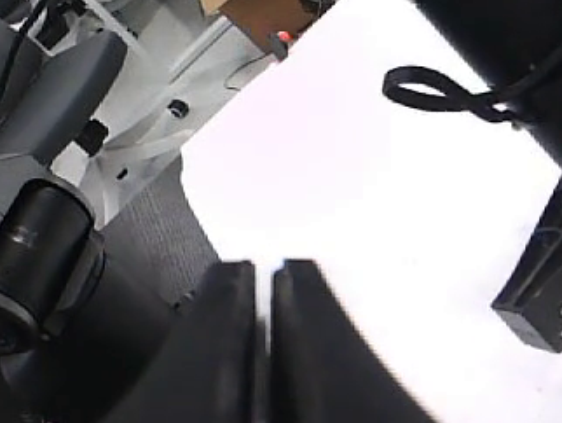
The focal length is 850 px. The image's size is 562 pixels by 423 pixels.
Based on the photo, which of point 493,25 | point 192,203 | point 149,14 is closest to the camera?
point 493,25

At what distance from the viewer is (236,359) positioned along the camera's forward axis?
0.303 ft

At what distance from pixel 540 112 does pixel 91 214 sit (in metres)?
0.33

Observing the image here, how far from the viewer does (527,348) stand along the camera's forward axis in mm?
406

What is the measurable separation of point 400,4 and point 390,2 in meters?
0.02

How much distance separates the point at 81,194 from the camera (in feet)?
1.74

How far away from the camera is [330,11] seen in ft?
2.49

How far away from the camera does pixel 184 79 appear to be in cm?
304.9

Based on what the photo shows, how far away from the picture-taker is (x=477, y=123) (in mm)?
524

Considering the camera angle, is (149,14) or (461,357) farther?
(149,14)

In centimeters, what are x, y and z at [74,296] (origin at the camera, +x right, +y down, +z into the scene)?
(-12.0, 4.8, 50.8)

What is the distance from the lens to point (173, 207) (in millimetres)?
724

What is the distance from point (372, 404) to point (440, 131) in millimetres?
474

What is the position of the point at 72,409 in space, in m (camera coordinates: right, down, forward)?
(-0.124, 0.116, 0.532)

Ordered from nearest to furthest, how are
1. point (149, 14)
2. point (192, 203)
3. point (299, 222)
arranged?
point (299, 222)
point (192, 203)
point (149, 14)

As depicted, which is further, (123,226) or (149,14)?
(149,14)

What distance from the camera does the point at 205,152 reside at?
75.0 cm

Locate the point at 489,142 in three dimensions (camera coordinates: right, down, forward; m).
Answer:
(0.123, -0.041, 0.508)

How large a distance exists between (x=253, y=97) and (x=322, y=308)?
26.03 inches

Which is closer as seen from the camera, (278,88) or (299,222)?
(299,222)

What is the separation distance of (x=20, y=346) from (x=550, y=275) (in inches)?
13.10

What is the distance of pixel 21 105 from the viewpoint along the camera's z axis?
9.126 ft

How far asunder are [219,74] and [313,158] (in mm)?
2308
